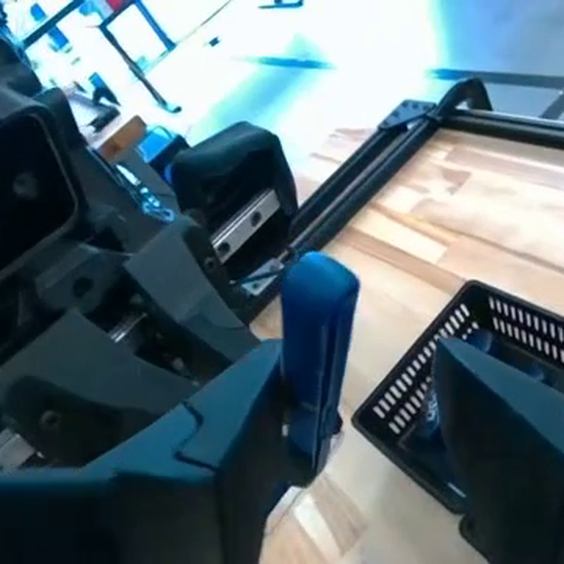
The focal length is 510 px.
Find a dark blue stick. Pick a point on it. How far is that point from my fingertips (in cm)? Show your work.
Where the fingertips would meet: at (372, 369), depth ≈ 10.9 cm
Dark blue stick: at (315, 361), depth ≈ 8.9 cm
Ahead = object depth - fingertip depth = 8.9 - 10.9 = -2.0 cm
Right of the fingertips ≈ -1.2 cm
Down from the fingertips ≈ -0.5 cm
Total distance = √(ahead² + right² + down²) = √((-2.0)² + (-1.2)² + (-0.5)²) = 2.4 cm
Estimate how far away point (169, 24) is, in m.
3.983
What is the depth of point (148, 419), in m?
0.133
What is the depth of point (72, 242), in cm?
16.5
